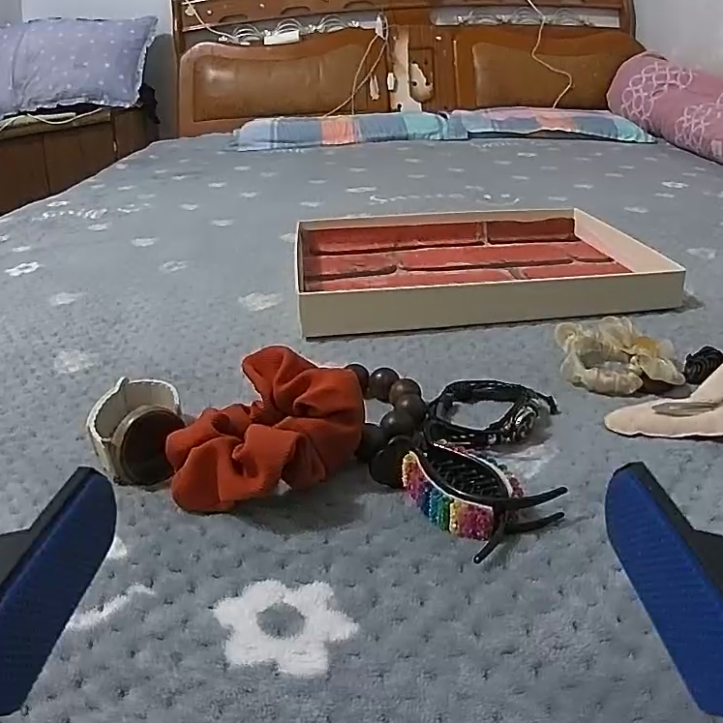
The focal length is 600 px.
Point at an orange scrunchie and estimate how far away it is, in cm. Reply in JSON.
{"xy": [300, 433], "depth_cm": 26.5}
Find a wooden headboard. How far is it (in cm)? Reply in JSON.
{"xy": [348, 40], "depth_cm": 202.9}
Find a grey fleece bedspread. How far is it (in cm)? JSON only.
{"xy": [295, 721], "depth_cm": 15.8}
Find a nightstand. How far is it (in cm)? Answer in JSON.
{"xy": [31, 162], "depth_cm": 189.6}
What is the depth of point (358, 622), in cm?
19.8
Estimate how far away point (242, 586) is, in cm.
21.6
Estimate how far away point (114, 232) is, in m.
0.806
